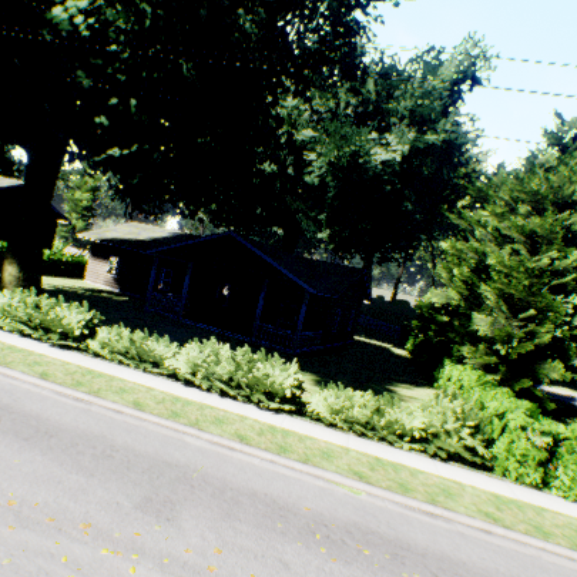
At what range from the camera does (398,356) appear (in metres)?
35.9

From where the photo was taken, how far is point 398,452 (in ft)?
39.2

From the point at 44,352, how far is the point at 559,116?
46.9 meters

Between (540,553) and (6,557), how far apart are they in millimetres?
8812

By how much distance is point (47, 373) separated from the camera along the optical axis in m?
11.2

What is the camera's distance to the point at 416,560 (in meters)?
7.08

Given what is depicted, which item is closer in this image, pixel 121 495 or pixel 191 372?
pixel 121 495

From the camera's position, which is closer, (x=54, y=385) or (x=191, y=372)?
(x=54, y=385)

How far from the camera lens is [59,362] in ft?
40.6

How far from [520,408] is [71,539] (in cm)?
1274

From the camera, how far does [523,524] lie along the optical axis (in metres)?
9.27

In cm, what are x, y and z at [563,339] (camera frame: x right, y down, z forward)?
(2396, 472, 4174)

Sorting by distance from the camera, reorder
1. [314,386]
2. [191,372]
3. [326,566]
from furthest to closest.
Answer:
1. [314,386]
2. [191,372]
3. [326,566]

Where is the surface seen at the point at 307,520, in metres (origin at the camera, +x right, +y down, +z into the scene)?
(0.29, 3.89, 7.43)

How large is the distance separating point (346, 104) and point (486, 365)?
2754 cm

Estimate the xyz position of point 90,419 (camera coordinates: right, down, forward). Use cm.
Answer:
(-424, 282, 930)

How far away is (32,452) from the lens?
7300mm

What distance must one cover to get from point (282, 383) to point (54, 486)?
7.11m

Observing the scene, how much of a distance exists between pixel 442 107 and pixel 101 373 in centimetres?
3566

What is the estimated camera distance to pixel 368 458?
10910mm

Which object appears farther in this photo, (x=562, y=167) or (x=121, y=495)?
(x=562, y=167)

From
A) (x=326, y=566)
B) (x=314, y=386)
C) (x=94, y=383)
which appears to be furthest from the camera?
(x=314, y=386)

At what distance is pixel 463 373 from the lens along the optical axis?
1976cm
